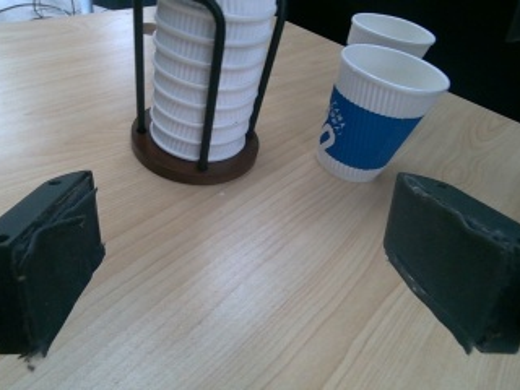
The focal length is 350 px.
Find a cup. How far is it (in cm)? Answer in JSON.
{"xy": [389, 86], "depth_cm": 23.4}
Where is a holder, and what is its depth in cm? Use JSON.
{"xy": [202, 173], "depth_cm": 26.2}
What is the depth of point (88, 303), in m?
0.186
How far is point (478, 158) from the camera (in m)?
0.368
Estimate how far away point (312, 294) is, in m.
0.212
